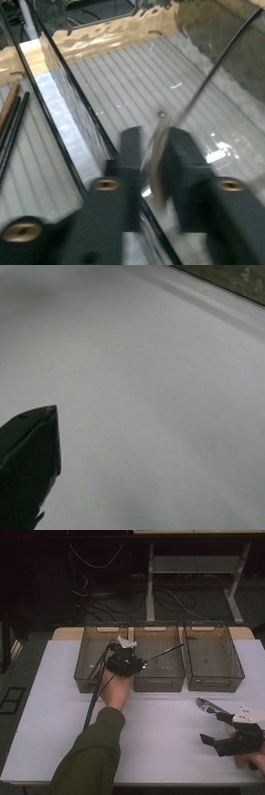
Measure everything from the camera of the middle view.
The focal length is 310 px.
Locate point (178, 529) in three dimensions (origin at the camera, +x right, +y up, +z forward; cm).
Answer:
(2.0, -5.6, 13.0)

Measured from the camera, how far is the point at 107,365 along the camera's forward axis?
20.6 centimetres

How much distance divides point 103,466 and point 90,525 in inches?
1.14

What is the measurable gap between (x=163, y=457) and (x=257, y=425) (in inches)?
2.03

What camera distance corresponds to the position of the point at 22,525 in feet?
0.235

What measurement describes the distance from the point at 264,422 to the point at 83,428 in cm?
9.7

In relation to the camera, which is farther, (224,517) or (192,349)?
(192,349)

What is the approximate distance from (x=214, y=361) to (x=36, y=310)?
16.1cm

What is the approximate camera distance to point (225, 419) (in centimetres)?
16.1

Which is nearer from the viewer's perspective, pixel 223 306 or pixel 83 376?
pixel 83 376

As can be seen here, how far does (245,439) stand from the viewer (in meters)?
0.151

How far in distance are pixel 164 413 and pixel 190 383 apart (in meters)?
0.026

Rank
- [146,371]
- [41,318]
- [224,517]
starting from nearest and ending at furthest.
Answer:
[224,517] < [146,371] < [41,318]

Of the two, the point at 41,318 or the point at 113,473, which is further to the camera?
the point at 41,318

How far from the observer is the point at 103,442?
0.167 meters

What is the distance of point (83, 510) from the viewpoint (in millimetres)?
144

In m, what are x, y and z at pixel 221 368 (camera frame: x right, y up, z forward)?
(0.055, 0.018, 0.186)

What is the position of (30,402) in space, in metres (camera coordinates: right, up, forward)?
(-0.062, -0.003, 0.197)

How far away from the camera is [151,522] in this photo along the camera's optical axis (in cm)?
13.4

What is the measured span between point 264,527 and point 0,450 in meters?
0.107

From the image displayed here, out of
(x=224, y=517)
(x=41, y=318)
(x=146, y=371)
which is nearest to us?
(x=224, y=517)

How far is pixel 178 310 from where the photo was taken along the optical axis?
0.233 m

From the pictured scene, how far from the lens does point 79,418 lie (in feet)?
0.593
